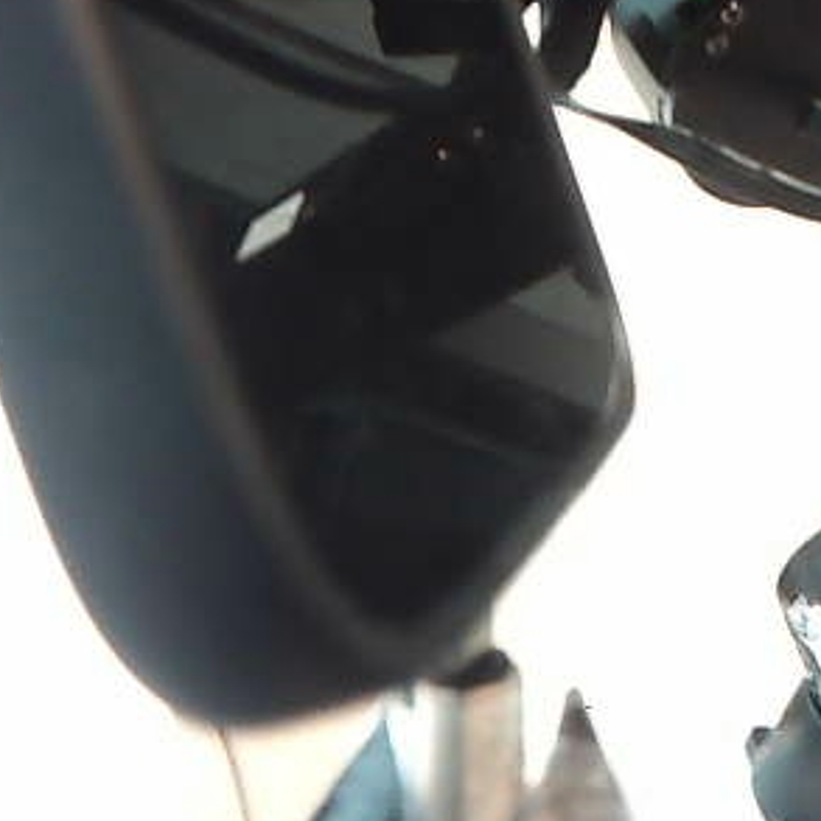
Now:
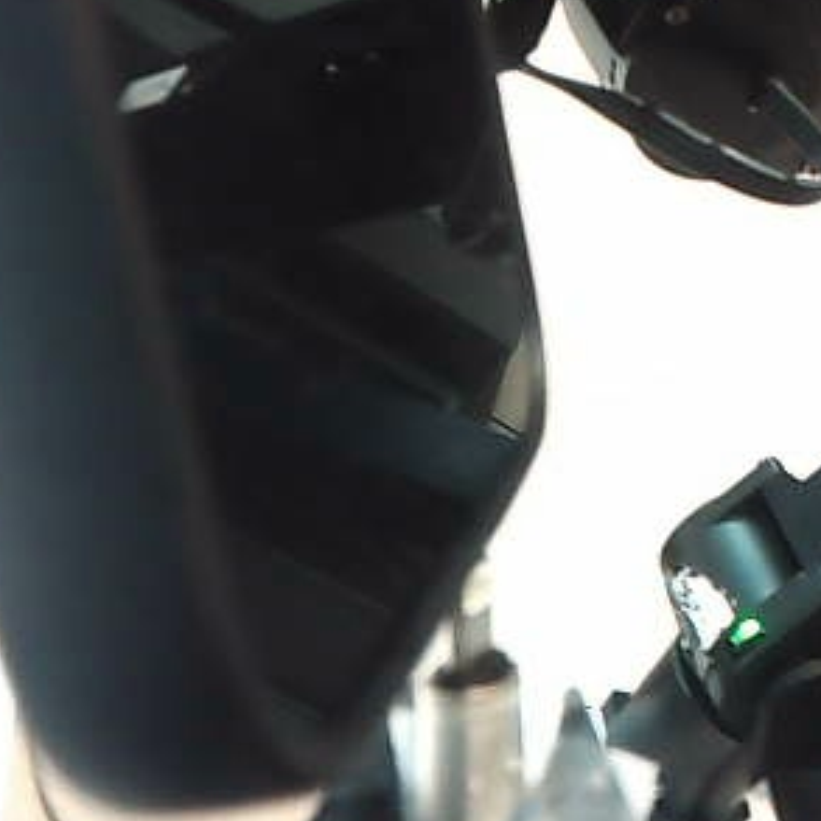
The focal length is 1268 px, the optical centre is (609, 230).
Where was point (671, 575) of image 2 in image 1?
[787, 606]
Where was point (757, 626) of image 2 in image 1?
out of view
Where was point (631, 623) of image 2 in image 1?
[773, 649]
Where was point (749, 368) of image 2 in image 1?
out of view
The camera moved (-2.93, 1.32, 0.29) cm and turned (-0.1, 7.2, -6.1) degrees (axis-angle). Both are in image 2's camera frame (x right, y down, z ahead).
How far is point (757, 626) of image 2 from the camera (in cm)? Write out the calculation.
Same point in image 1: out of view, so can't triangulate
Depth by eye ≈ 43.3 cm
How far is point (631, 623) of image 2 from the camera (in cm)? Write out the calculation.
Same point in image 1: (773, 649)
Lens distortion: small
Without the rotation = (773, 649) rotated by (0.1, -7.2, 6.1) degrees = (568, 651)
Disparity in x = 568 − 631 = -63 px
Pixels from centre = 568 − 609 = -41 px
Depth = (focal length × move right − pixels from centre × move ahead) / disparity = (1268 × (-2.93) − (-41) × 0.29) / (-63) = (-3715.24 − (-11.89)) / (-63) = -3703.35 / (-63) = 58.8 cm
